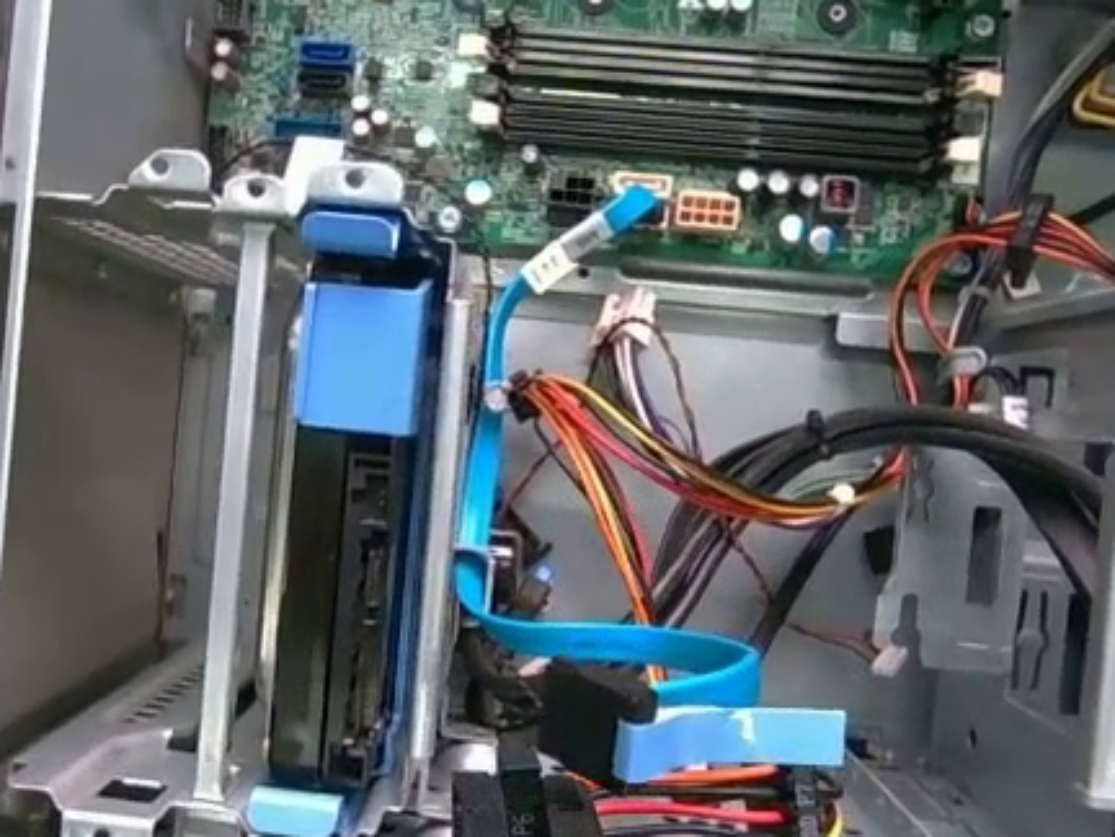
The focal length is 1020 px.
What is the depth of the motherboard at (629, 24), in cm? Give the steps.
True size ≈ 24.6 cm
Endpoints: (220, 2), (998, 44)
Size in the image = √((998 − 220)² + (44 − 2)²) = 779 px
Distance = focal length × true size / size in the image = 1020 × 24.6 / 779 = 32.2 cm
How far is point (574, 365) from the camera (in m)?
0.338
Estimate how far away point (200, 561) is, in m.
0.348
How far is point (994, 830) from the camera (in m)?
0.271
